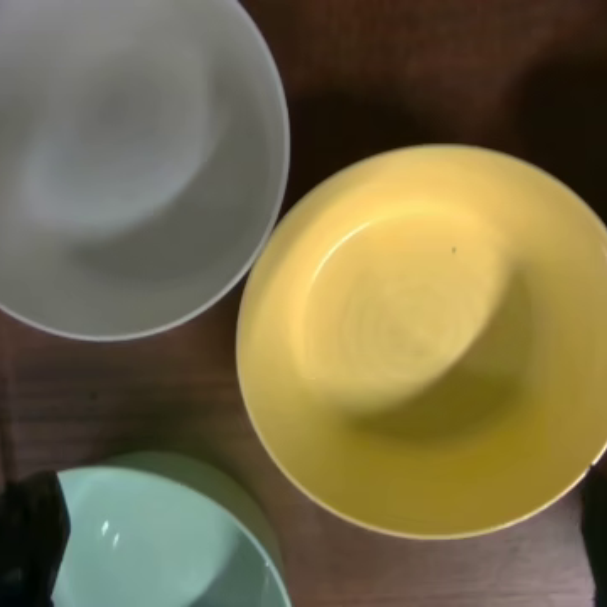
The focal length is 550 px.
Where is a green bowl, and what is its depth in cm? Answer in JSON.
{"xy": [171, 540], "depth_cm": 22.5}
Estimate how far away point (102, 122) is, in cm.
20.9
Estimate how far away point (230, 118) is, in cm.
20.6
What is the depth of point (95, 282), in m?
0.211
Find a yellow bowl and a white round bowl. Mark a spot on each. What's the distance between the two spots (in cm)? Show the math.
Yellow bowl: pixel (440, 327), depth: about 20.8 cm
White round bowl: pixel (100, 120), depth: about 20.9 cm
Offset across the image: about 15.3 cm
Depth offset = 20.9 - 20.8 = 0.1 cm
Total distance = sqrt(offset across the image^2 + depth offset^2) = sqrt(15.3^2 + 0.1^2) = 15.3 cm
